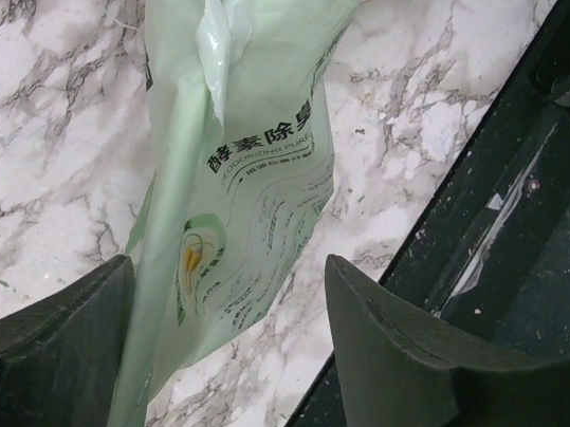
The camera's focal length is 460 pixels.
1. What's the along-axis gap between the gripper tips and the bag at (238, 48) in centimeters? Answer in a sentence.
For the fingertips to be even with the bag at (238, 48), the arm must advance 5.4 centimeters.
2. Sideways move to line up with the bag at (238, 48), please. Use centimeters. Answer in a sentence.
The left/right gap between the gripper fingers and the bag at (238, 48) measures 0.4 centimeters right.
